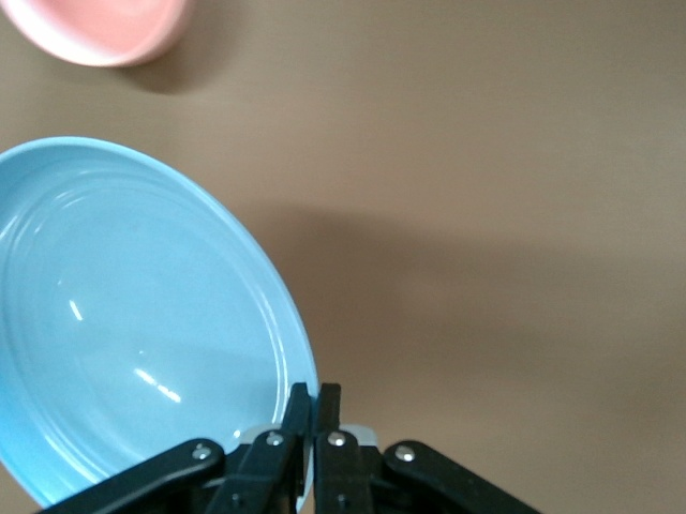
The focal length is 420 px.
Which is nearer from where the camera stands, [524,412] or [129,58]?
[129,58]

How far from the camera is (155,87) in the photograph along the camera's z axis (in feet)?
1.132

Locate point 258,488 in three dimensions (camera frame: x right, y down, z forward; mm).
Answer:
(-19, 50, 89)

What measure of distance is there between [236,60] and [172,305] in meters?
0.243

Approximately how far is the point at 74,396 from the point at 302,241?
8.39 inches

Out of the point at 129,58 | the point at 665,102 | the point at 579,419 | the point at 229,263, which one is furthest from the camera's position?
the point at 579,419

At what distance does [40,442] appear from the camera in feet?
0.636

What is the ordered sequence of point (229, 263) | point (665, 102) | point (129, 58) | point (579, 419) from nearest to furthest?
1. point (229, 263)
2. point (129, 58)
3. point (665, 102)
4. point (579, 419)

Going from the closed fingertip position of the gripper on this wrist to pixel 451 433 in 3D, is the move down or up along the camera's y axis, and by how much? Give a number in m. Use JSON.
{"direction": "down", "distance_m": 0.110}

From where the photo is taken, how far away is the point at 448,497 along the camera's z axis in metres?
0.092

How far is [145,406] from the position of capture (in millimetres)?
189

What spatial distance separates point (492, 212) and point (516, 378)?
0.521 ft

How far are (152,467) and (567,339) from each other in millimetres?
370

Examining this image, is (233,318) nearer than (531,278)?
Yes

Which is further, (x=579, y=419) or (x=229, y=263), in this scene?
(x=579, y=419)

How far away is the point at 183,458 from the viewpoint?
0.106 metres

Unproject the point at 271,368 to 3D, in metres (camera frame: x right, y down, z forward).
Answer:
(-0.031, 0.046, 0.172)

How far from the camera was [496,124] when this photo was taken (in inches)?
13.27

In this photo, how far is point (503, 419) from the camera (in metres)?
0.396

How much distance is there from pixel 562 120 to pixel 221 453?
1.138 feet

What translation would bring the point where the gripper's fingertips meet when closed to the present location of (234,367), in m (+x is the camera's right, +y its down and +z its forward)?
(-0.037, -0.013, 0.014)

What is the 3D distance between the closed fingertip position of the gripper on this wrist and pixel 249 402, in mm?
35

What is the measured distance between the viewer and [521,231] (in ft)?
1.166

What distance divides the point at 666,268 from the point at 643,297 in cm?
3.0

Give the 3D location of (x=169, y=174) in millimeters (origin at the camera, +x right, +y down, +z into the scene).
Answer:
(-64, -31, 150)

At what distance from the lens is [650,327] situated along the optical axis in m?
0.369

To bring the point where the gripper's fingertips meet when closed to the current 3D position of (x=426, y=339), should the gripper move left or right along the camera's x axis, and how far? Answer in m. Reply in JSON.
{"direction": "right", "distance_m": 0.085}
